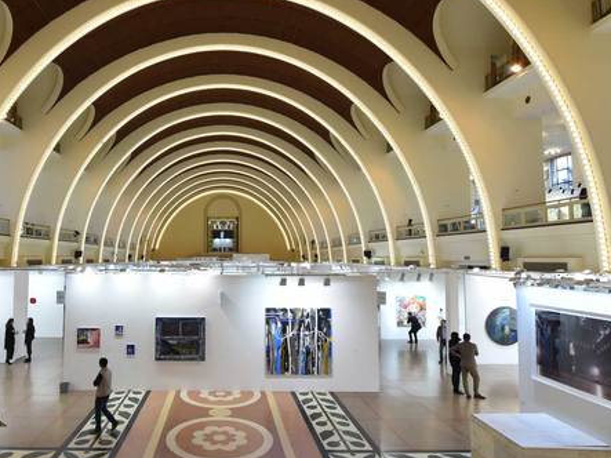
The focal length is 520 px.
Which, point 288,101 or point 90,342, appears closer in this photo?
point 90,342

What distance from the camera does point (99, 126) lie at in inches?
1065

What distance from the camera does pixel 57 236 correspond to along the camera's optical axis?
25596 mm

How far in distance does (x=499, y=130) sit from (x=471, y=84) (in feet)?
6.08

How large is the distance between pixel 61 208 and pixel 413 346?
18.5 meters

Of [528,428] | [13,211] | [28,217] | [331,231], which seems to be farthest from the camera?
[331,231]

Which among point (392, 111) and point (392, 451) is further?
point (392, 111)

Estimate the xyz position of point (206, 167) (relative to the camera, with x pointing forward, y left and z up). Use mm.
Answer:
(53039, 10624, 6398)

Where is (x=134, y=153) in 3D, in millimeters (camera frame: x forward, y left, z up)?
(39120, 13590, 5924)

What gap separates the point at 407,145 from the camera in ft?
77.4

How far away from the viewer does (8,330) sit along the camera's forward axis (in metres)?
16.0

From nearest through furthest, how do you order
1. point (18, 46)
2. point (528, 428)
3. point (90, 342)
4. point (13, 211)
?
point (528, 428), point (90, 342), point (18, 46), point (13, 211)

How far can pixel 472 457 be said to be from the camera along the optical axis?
9.18 m

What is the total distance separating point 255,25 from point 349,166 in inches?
533

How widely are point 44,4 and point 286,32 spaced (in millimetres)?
10943

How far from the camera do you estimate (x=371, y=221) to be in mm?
36369

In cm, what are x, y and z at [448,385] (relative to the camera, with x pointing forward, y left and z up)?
(1592, -396, -452)

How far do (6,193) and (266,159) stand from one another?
25.4m

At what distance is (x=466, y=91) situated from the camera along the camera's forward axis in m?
19.0

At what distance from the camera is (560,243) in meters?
16.5

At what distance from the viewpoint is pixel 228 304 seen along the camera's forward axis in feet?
46.4

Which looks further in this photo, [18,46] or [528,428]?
[18,46]

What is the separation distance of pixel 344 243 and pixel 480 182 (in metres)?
21.3
